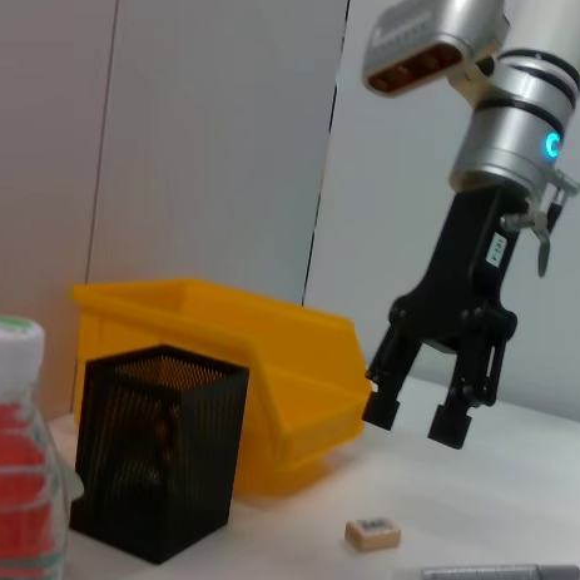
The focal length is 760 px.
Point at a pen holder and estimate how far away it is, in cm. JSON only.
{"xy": [157, 469], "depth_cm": 44.7}
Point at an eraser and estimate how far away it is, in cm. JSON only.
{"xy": [372, 531], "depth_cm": 51.3}
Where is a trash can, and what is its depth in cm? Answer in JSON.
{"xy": [244, 355], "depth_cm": 54.0}
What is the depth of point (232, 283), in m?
0.863
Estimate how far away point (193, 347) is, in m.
0.563
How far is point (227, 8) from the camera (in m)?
0.746
